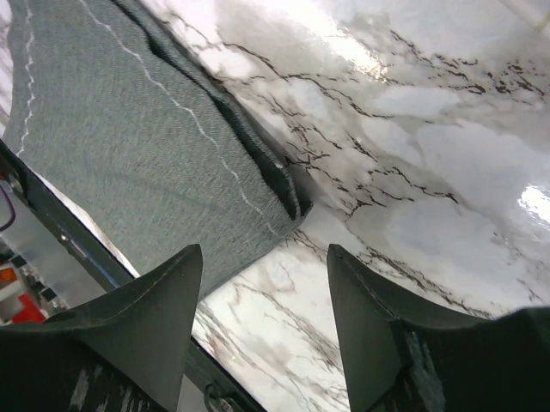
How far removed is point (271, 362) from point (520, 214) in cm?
25.4

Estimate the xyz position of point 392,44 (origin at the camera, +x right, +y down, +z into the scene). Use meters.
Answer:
(0.040, -0.057, 0.116)

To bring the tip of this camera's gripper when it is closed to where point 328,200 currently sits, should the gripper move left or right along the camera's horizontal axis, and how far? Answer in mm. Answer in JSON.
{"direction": "right", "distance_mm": 32}

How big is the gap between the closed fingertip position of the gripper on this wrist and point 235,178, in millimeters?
58

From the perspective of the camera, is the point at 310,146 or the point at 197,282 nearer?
the point at 197,282

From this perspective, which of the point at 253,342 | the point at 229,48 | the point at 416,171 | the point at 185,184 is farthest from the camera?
the point at 253,342

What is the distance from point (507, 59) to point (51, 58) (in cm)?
28.2

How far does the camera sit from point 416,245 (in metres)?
0.15

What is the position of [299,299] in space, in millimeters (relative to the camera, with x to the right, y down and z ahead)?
(15, 62, 230)

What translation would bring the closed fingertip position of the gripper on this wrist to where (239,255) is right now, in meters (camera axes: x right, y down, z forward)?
(-0.019, 0.012, 0.076)

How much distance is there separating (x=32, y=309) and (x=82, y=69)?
1.08 m

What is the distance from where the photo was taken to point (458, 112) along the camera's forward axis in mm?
115

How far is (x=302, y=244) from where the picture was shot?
7.82 inches

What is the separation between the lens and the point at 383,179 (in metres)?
0.14

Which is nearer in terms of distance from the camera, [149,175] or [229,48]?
[229,48]

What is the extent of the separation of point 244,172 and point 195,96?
48 mm

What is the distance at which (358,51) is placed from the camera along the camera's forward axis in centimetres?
12.4

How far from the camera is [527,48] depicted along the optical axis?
9.6 cm

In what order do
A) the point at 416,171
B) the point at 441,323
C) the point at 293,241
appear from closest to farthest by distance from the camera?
the point at 441,323 < the point at 416,171 < the point at 293,241

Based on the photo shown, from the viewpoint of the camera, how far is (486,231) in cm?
13.1

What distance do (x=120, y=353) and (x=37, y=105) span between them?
0.30m

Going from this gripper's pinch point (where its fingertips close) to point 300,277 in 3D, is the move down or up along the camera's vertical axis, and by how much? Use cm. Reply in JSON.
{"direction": "down", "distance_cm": 2.5}

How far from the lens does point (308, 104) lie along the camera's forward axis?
14.7cm

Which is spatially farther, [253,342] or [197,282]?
[253,342]

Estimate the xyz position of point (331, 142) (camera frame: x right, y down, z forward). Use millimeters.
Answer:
(24, -29, 151)

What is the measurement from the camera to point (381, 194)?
15.0 centimetres
